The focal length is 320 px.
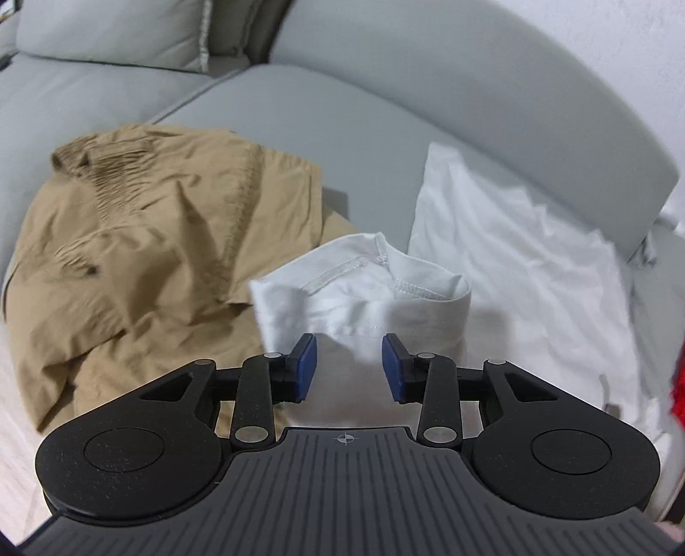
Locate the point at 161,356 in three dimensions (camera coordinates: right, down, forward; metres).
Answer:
(-0.099, 0.046, 0.142)

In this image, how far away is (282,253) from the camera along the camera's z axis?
0.21 m

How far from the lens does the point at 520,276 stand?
34.8 centimetres

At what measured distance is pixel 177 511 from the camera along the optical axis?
36mm

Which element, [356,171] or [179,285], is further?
[356,171]

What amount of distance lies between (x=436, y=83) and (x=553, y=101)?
21.7 cm

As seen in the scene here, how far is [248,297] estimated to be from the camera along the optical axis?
0.607 ft

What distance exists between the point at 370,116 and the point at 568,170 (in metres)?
0.38

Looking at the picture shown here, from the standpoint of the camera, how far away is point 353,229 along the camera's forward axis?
25.5 cm

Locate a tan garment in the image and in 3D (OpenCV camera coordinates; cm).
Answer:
(150, 239), at (-10.5, -1.5, 14.4)

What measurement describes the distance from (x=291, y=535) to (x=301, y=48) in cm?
65.4

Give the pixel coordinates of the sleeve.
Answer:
(364, 294)

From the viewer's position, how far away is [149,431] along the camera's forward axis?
0.05m

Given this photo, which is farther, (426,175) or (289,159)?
(426,175)

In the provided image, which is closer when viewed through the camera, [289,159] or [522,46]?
[289,159]

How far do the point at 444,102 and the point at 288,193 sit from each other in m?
0.40

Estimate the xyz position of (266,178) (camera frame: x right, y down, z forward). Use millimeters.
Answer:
(-66, -70, 238)

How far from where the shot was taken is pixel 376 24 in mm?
443

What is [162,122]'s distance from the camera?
355 millimetres
